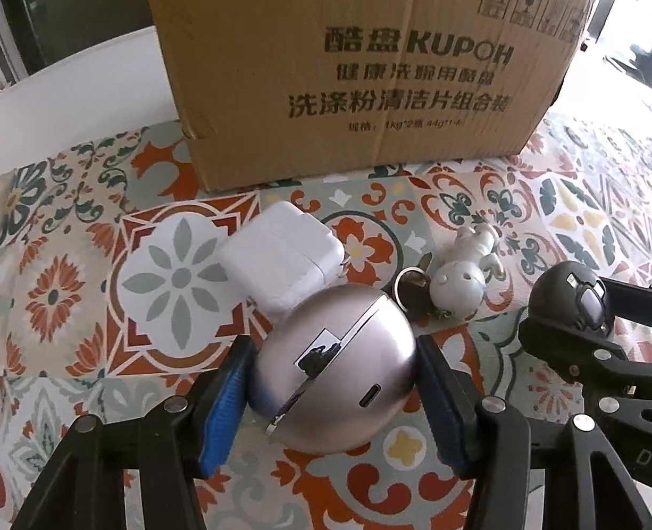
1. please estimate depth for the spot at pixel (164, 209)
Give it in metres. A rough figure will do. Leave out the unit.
0.18
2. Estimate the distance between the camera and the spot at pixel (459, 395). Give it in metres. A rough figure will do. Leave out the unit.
0.08
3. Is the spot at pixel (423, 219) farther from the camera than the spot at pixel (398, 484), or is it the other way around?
spot at pixel (423, 219)
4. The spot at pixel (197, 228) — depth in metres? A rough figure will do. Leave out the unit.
0.17
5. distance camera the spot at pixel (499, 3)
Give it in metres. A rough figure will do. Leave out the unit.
0.10
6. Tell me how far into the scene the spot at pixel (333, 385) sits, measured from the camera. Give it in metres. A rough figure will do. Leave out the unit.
0.09
